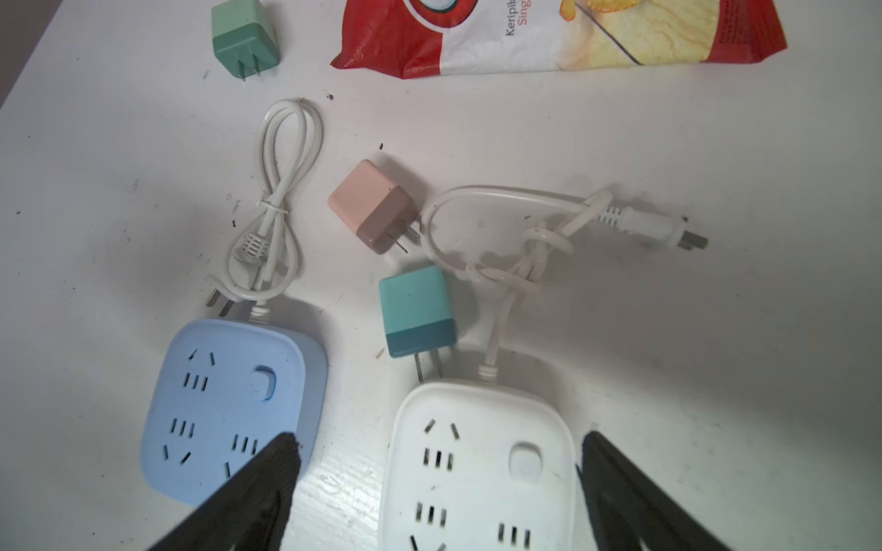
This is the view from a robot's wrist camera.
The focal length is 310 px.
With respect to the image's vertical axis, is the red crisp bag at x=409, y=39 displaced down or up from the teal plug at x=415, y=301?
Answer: up
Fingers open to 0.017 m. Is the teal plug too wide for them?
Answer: Yes
